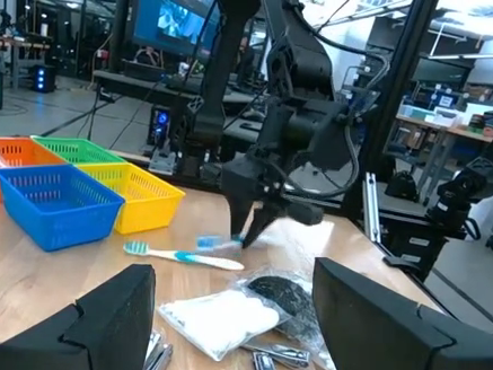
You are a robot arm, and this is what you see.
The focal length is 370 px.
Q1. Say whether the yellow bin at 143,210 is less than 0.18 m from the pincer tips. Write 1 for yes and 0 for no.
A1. 0

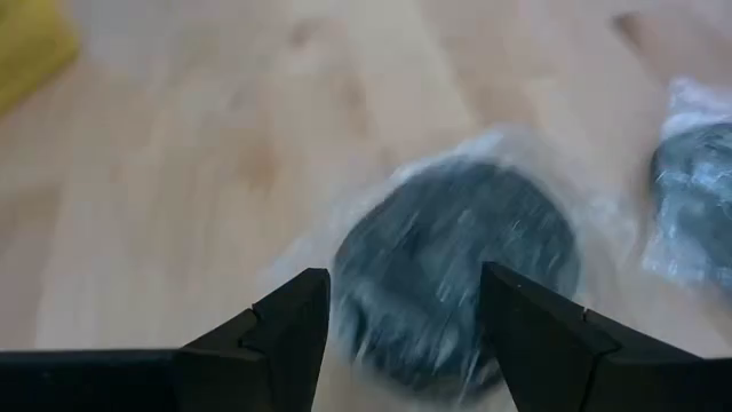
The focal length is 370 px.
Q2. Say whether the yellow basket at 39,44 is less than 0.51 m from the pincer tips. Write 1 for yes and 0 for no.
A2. 1

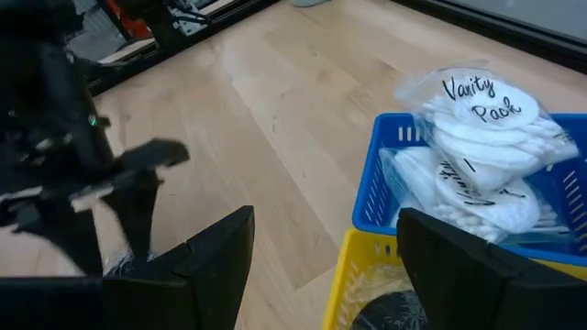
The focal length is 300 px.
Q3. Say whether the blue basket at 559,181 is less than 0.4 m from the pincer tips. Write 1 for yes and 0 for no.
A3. 1

